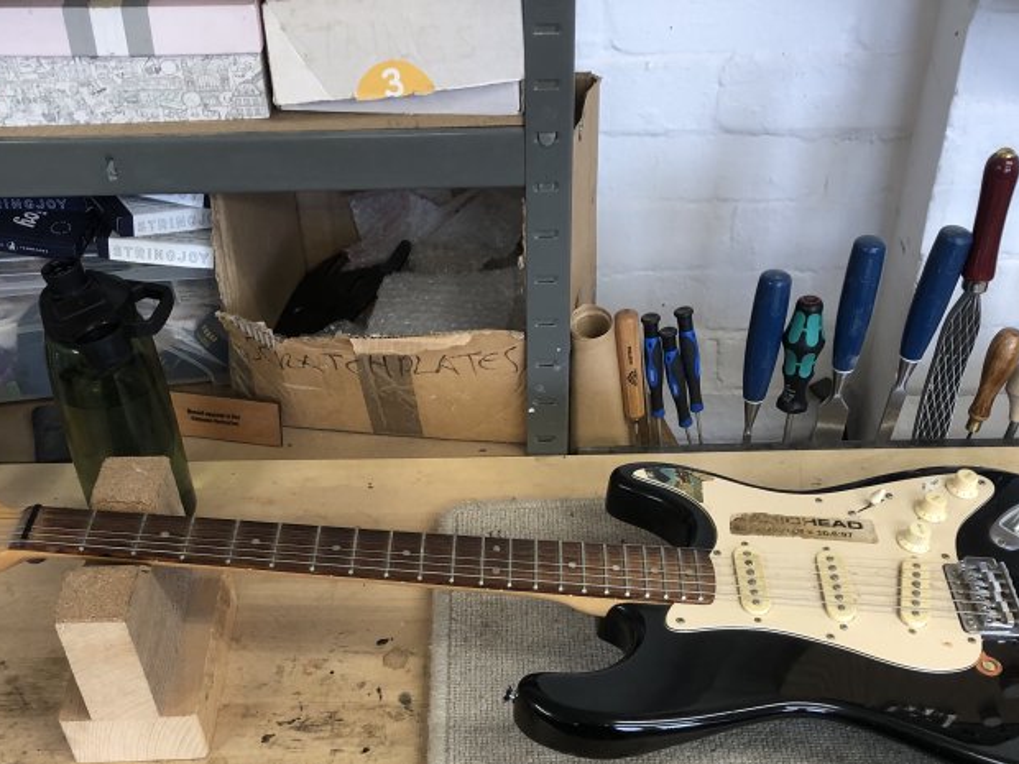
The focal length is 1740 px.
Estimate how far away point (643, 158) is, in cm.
169.2
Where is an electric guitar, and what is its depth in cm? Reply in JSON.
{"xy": [709, 610], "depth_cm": 125.5}
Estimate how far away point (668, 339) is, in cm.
152.3
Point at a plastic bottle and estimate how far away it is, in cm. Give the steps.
Location: (110, 372)
Opposite edges: (74, 260), (186, 510)
Size in the image = √((186 − 74)² + (510 − 260)²) = 274 px
True size ≈ 21.3 cm
Depth = focal length × true size ÷ size in the image = 1740 × 21.3 ÷ 274 = 135.3 cm
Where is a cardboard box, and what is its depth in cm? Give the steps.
Location: (375, 367)
Opposite edges: (224, 324), (592, 298)
Size in the image = √((592 − 224)² + (324 − 298)²) = 369 px
True size ≈ 31.9 cm
Depth = focal length × true size ÷ size in the image = 1740 × 31.9 ÷ 369 = 150.4 cm
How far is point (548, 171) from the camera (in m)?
1.333
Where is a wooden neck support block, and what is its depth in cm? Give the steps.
Location: (142, 639)
Opposite edges: (135, 761), (142, 459)
Size in the image = √((142 − 135)² + (761 − 459)²) = 302 px
True size ≈ 21.6 cm
Depth = focal length × true size ÷ size in the image = 1740 × 21.6 ÷ 302 = 124.5 cm
